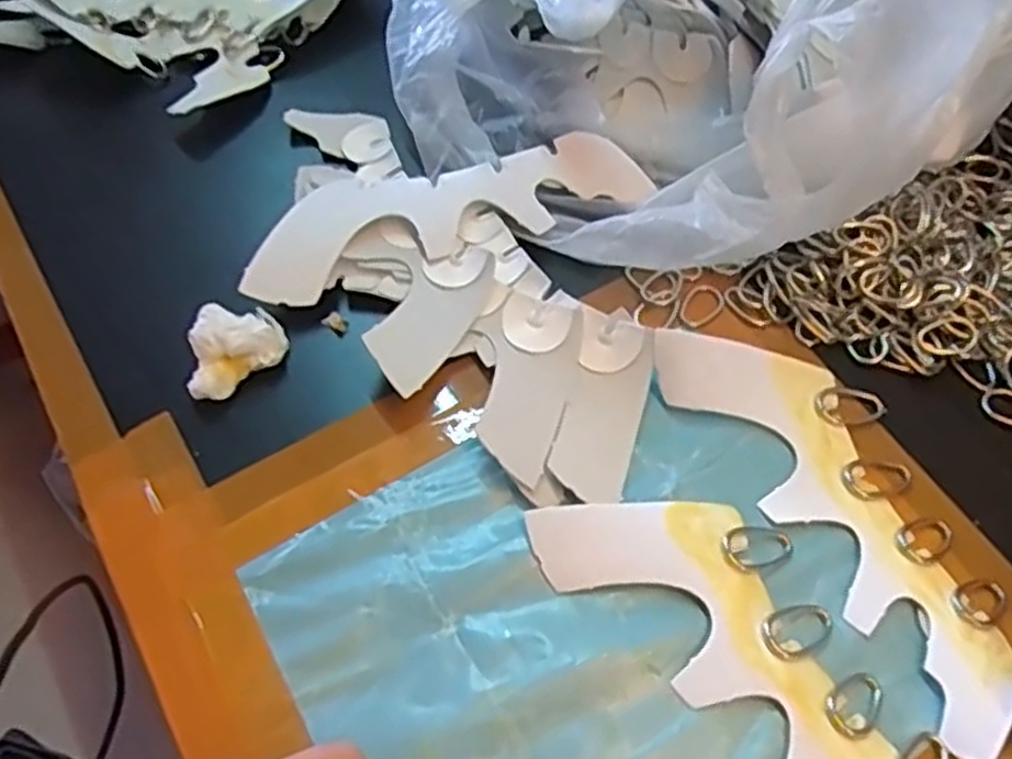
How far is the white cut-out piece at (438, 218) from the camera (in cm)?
44.5
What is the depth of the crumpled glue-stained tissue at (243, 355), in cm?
40.5
